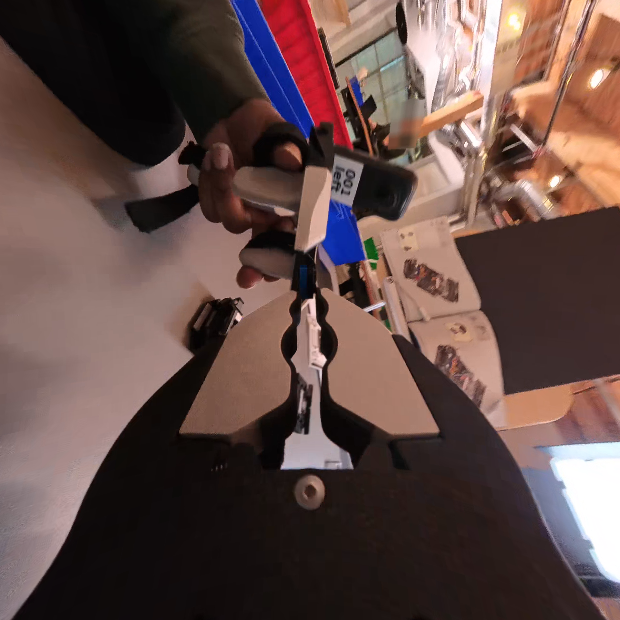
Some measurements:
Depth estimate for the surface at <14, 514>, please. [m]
about 0.103 meters
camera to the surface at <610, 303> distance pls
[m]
about 0.424 meters
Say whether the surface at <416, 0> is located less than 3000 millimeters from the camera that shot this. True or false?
false
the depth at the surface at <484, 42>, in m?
about 3.052 meters
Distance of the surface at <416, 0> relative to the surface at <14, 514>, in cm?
about 725.8 centimeters
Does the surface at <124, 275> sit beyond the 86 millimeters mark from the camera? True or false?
true
